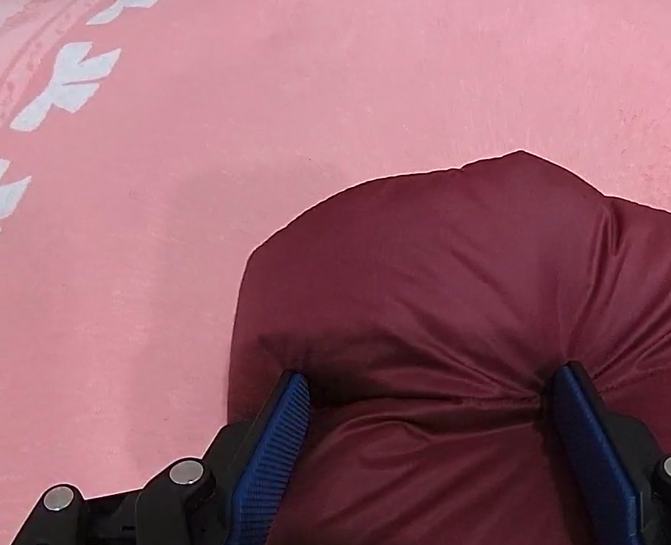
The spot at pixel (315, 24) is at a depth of 32.3 cm.
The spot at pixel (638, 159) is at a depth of 21.0 cm.
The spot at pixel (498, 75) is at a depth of 26.1 cm.
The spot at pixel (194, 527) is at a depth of 6.9 cm.
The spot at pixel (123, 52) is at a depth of 36.3 cm.
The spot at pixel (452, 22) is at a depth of 29.4 cm.
